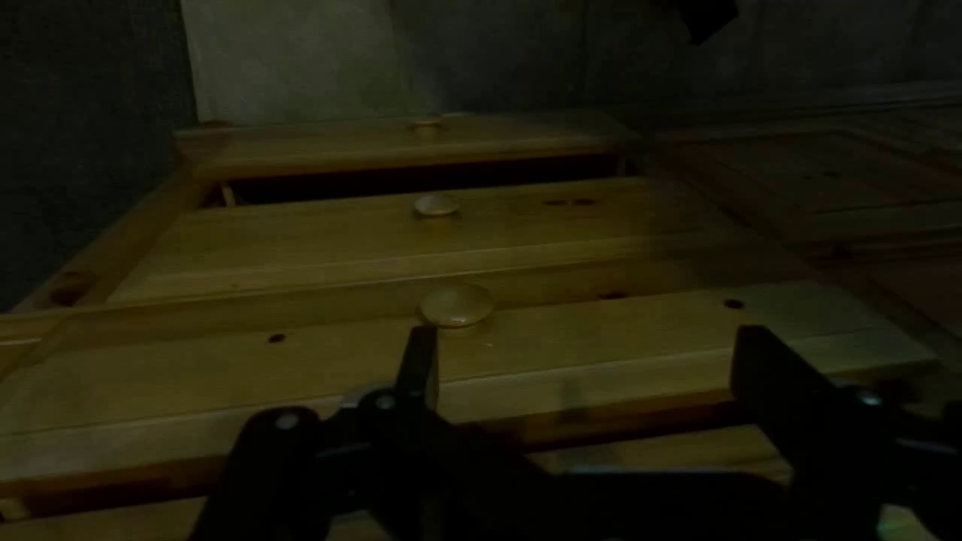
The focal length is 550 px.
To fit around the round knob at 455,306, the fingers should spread 4.5 centimeters.
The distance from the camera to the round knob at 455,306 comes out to 33.3 centimeters.
